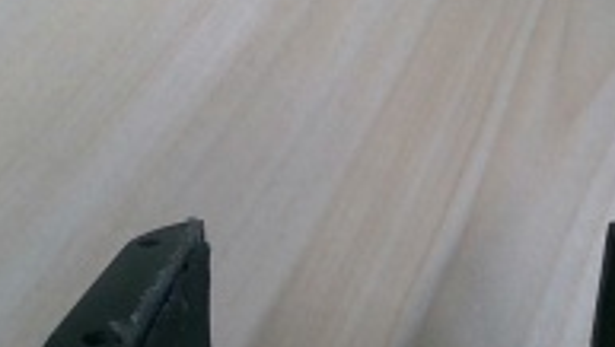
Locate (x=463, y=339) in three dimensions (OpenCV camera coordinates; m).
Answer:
(0.030, 0.032, 0.128)

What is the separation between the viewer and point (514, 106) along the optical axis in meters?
0.151

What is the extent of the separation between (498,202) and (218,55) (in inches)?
2.62

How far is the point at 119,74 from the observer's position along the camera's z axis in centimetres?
14.7

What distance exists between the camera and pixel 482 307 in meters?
0.132

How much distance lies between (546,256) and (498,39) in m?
0.052

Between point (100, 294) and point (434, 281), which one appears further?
point (434, 281)

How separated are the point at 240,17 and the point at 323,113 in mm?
29

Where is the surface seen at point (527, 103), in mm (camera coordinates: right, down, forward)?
(49, -15, 152)

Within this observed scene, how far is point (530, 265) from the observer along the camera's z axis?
136mm

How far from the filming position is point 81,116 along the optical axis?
0.466 ft

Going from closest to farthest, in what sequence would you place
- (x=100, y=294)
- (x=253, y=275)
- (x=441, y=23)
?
1. (x=100, y=294)
2. (x=253, y=275)
3. (x=441, y=23)

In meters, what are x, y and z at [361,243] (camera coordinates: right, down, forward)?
(0.011, 0.014, 0.135)

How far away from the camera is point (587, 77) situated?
0.156m

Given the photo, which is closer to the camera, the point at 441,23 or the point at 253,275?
the point at 253,275

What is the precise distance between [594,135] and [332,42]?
61 mm

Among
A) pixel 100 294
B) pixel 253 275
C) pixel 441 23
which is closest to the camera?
pixel 100 294

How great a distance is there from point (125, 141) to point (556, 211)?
0.292 feet

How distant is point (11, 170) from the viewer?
0.136 meters

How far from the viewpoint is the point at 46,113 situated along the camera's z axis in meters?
0.142

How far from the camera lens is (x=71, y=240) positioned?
131 millimetres

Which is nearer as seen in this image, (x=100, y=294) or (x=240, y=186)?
(x=100, y=294)

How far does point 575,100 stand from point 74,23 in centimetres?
11.0
